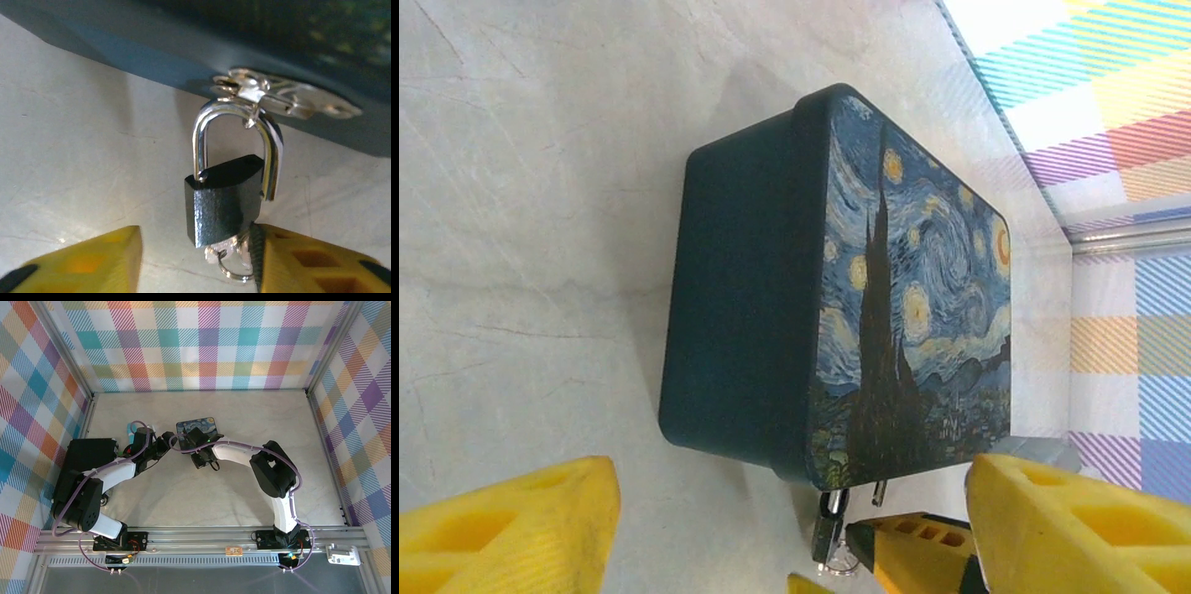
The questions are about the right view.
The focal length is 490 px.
[request] How deep is the blue painted tin seen at column 770, row 284 relative to the fingertips, in the gripper's pointing direction?
Options: 12.3 cm | 7.3 cm | 4.3 cm
[reply] 7.3 cm
[request] Tell me whether the blue painted tin seen at column 770, row 284 is above or below the gripper axis in the wrist view, and how far. (Unit: centimetres)
[reply] up 0.8 cm
[request] How far laterally do the gripper fingers have to travel to be aligned with the blue painted tin seen at column 770, row 284? (Unit: centimetres)
[reply] left 0.6 cm
